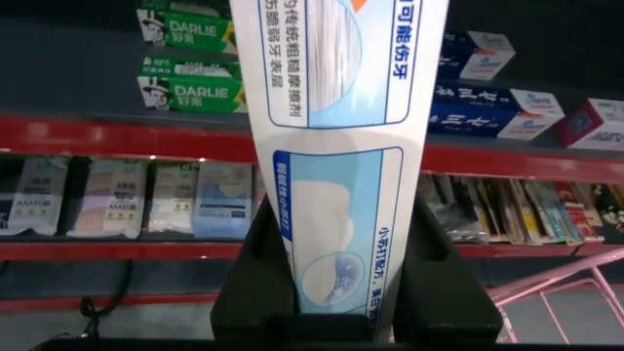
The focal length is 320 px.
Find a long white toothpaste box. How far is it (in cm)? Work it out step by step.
Position in the image: (478, 53)
Edge pixels: (475, 79), (477, 31)
Size in the image = √((477 − 475)² + (79 − 31)²) = 48 px
Real size ≈ 6.9 cm
Distance from the camera = focal length × real size / size in the image = 320 × 6.9 / 48 = 46.0 cm
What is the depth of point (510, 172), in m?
0.453
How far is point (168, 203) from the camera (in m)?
0.710
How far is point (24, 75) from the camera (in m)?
0.344
